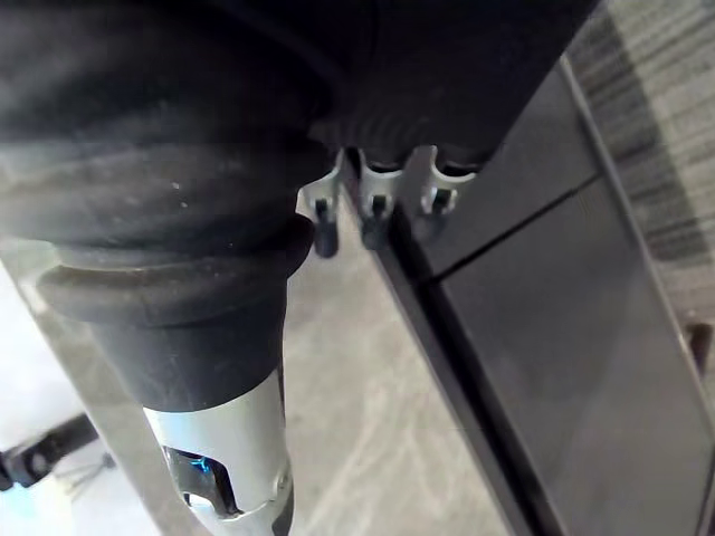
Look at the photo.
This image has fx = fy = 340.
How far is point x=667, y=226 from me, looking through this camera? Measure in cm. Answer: Roughly 53.3 cm.
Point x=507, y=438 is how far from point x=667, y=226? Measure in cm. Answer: Around 53.1 cm.
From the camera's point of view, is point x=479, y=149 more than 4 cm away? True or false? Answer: True
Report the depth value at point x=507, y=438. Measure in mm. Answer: 240 mm from the camera.
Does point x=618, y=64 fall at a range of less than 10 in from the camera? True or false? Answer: False
